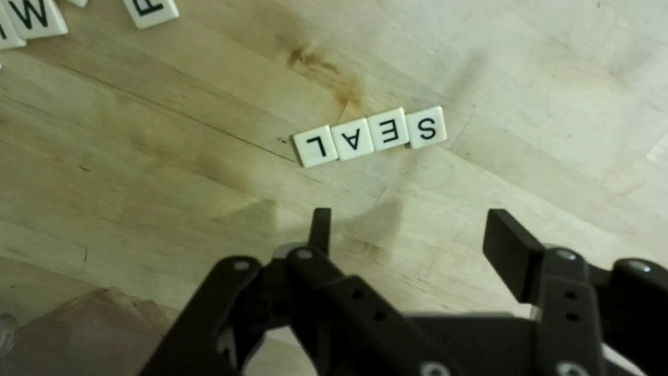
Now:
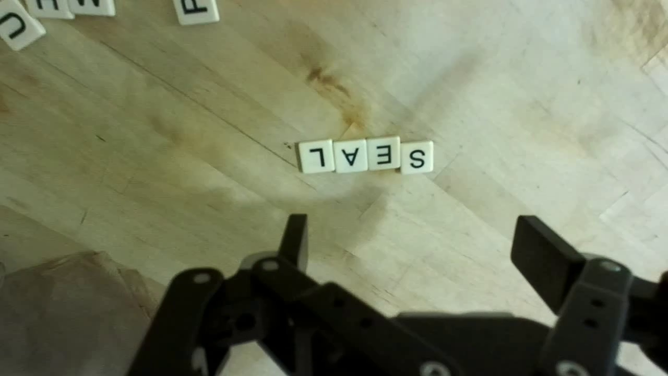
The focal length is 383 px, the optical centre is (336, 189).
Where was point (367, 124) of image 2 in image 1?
[364, 100]
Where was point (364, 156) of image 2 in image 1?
[367, 137]
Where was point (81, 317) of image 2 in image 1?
[106, 358]
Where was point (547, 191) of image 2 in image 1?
[580, 139]
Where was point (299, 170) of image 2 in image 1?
[300, 165]
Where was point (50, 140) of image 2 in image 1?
[33, 180]
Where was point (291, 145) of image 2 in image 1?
[285, 139]
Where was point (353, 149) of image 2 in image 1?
[353, 130]
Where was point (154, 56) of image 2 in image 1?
[119, 69]
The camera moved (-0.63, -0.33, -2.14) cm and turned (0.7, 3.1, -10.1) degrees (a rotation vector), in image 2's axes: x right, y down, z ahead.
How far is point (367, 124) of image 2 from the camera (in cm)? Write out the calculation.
Match in image 1: (364, 100)
Lens distortion: small
Without the rotation = (364, 100) rotated by (-0.7, -3.1, 10.1) degrees = (358, 110)
Disparity in y = 110 - 124 = -14 px
Pixels from centre = 110 - 189 = -79 px
Depth = (focal length * move down - pixels from centre * move ahead) / disparity = (383 * (-0.33) - (-79) * (-2.14)) / (-14) = (-126.39 - 169.06) / (-14) = -295.45 / (-14) = 21.1 cm
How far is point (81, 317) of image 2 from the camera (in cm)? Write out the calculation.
Match in image 1: (106, 358)
Lens distortion: small
Without the rotation = (106, 358) rotated by (-0.7, -3.1, 10.1) degrees = (48, 323)
Disparity in x = 48 - 81 = -33 px
Pixels from centre = 48 - 336 = -288 px
Depth = (focal length * move right - pixels from centre * move ahead) / disparity = (383 * (-0.63) - (-288) * (-2.14)) / (-33) = (-241.29 - 616.32) / (-33) = -857.61 / (-33) = 26.0 cm
